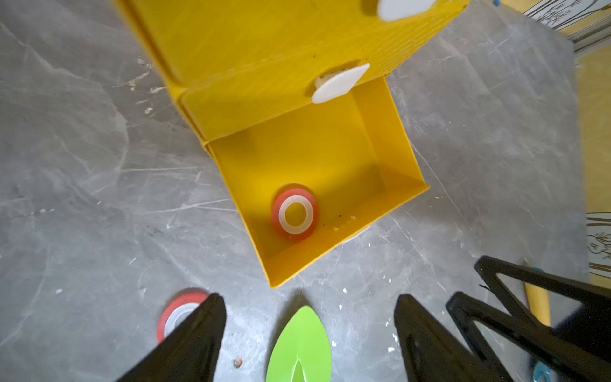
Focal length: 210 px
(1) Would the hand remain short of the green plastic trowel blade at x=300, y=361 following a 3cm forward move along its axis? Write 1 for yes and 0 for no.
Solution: 1
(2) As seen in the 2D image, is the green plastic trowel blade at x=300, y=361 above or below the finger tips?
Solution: below
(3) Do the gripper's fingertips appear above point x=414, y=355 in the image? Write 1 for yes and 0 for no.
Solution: 1
